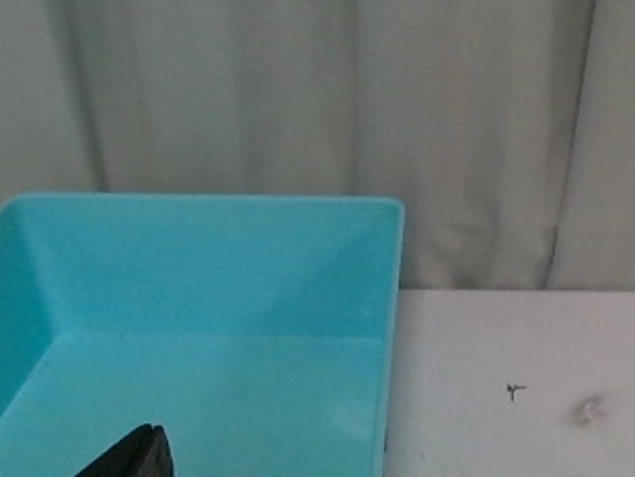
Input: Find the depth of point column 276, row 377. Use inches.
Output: 20.0 in
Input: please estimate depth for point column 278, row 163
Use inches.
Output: 20.3 in
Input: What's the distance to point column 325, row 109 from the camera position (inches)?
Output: 19.5 in
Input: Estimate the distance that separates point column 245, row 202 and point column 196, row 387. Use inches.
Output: 4.6 in
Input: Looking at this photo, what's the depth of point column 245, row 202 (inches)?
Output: 19.1 in
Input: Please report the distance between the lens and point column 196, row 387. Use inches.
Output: 19.9 in
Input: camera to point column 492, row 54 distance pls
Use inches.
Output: 18.0 in
